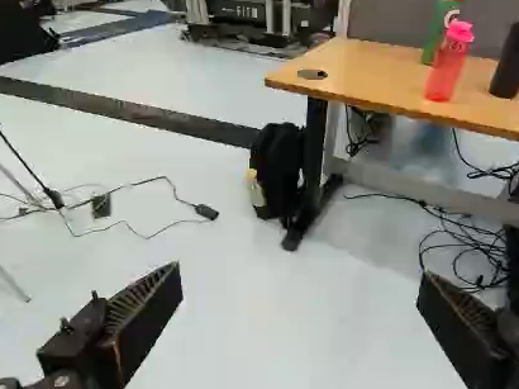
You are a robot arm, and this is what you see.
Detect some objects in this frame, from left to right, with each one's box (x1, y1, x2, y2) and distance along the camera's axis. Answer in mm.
black backpack: [249, 123, 304, 228]; 1238 mm
pink water bottle: [425, 20, 475, 101]; 701 mm

